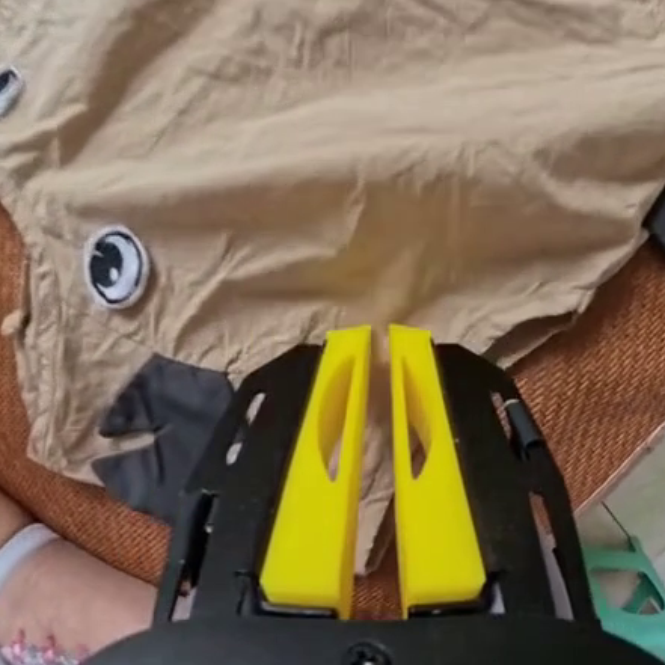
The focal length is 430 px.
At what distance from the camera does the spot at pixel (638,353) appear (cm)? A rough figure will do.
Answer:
26 cm
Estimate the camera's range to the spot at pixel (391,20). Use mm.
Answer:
220 mm
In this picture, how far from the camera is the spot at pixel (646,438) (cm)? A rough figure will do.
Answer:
27 cm
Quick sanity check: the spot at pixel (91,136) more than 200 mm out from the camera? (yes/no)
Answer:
Yes
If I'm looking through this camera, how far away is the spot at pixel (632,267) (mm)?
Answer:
248 mm
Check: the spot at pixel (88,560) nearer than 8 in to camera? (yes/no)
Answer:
No
